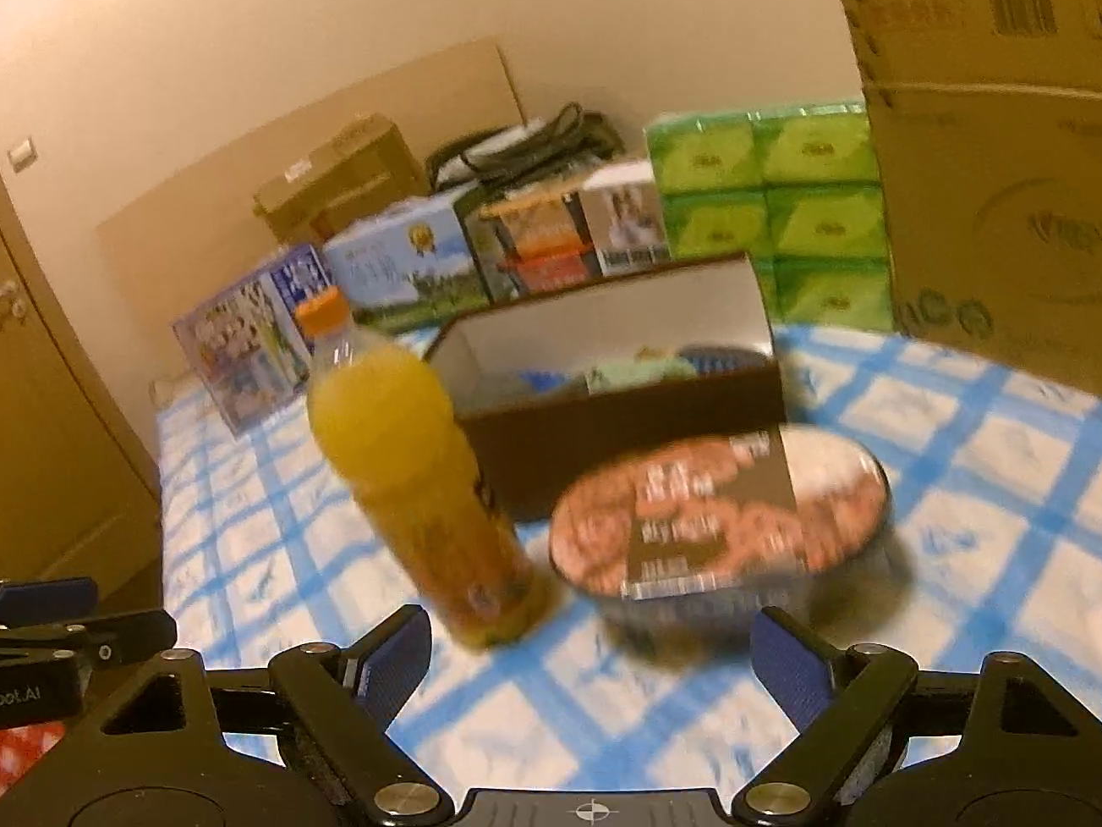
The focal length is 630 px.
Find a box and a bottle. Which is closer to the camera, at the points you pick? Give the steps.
Box: pixel (1069, 113), depth: about 31.9 cm
Bottle: pixel (379, 411), depth: about 35.1 cm
Depths: 31.9 < 35.1
Closer to the camera: box
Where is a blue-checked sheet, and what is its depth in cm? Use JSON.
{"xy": [1079, 534], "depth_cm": 34.9}
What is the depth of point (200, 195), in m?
1.365
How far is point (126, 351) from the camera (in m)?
1.431
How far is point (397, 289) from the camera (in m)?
1.006
